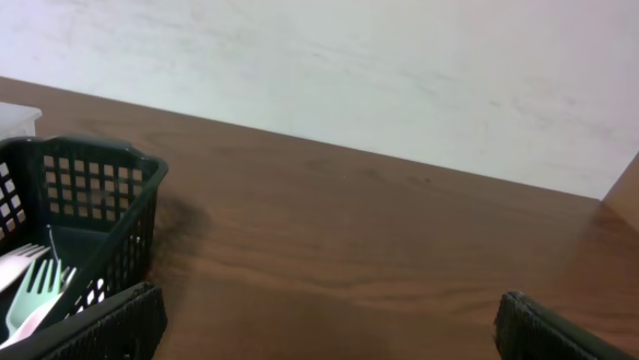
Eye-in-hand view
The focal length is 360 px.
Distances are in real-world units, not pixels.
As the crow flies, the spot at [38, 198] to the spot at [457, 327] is 39 centimeters.
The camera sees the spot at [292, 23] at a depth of 52 centimeters.
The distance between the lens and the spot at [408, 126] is 60 centimeters.
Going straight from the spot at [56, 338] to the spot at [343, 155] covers 54 centimeters.
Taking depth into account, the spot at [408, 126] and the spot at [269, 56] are 25 centimeters apart.
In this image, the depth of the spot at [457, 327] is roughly 32 centimeters.
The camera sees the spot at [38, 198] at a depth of 31 centimeters.
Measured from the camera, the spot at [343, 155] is 60 centimeters away.
